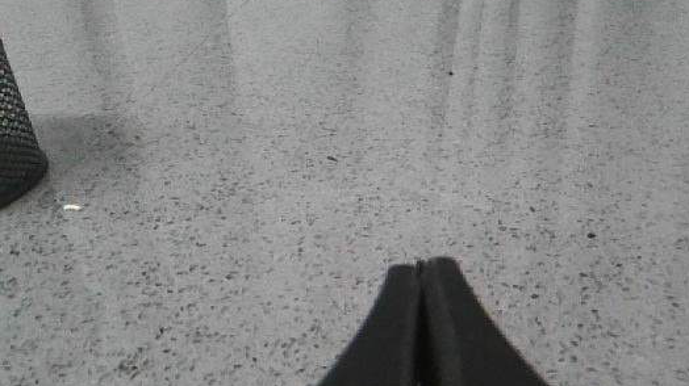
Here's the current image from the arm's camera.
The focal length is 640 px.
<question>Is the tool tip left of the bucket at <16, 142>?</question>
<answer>no</answer>
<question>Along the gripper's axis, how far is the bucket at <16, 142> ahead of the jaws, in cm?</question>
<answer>16.5 cm</answer>
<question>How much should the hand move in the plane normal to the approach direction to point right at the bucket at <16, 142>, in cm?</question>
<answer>left by 17.5 cm; down by 3.0 cm</answer>
